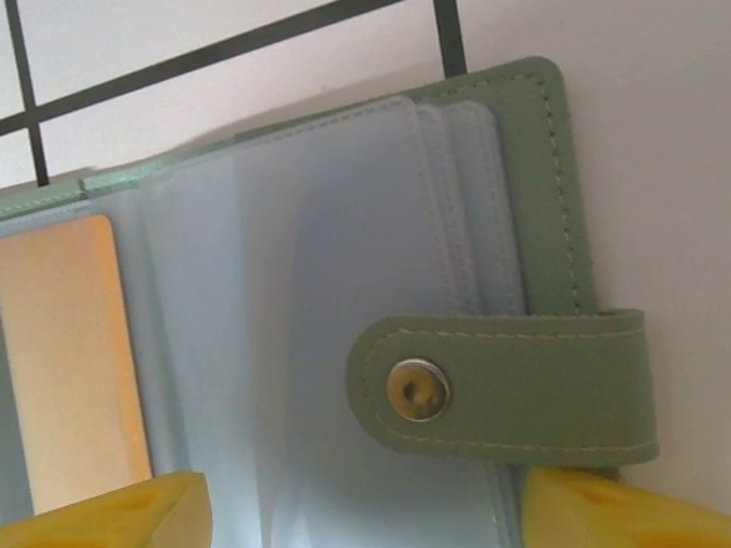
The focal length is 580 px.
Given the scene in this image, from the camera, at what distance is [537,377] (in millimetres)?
82

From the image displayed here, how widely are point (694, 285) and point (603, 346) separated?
2.1 cm

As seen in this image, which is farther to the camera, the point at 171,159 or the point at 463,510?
the point at 171,159

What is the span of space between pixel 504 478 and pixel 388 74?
7.2 centimetres

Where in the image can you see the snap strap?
(516, 389)

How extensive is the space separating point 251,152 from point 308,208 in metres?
0.016

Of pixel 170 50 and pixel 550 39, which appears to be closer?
pixel 550 39

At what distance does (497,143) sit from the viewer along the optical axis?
3.61 inches

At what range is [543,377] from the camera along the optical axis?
0.082 meters

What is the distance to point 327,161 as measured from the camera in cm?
10.1

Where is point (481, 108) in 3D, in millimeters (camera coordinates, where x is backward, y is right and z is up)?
(-92, 18, 26)

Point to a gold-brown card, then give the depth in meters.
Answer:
[67, 352], 0.126 meters

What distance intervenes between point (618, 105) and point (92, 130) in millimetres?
108

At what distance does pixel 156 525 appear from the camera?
7.1 centimetres

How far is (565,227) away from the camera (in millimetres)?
90

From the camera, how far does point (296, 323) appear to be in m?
0.106

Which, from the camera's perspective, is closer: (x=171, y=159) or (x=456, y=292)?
(x=456, y=292)

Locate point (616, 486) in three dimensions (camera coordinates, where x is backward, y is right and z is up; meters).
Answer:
(-0.081, 0.035, -0.030)

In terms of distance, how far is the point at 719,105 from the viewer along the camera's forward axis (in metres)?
0.087
